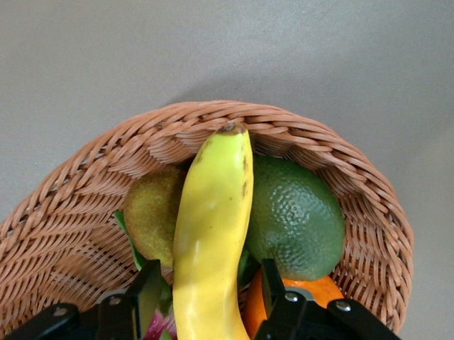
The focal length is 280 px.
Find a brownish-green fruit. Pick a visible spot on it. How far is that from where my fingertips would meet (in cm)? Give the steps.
Where the fingertips would meet: at (210, 271), depth: about 16.4 cm
Brownish-green fruit: at (150, 212), depth: about 16.0 cm
Forward = object depth - fingertip depth = 16.0 - 16.4 = -0.4 cm
Right of the fingertips: about -3.5 cm
Down from the fingertips: about -3.5 cm
Straight-line distance = sqrt(forward^2 + right^2 + down^2) = sqrt((-0.4)^2 + (-3.5)^2 + (-3.5)^2) = 5.0 cm
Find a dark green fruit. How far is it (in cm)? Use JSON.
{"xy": [294, 212], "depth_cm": 14.9}
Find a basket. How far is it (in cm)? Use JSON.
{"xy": [85, 163], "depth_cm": 14.8}
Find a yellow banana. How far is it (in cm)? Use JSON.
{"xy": [213, 234], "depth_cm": 13.1}
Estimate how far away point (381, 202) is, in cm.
15.4
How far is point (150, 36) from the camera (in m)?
0.190
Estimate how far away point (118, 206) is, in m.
0.198
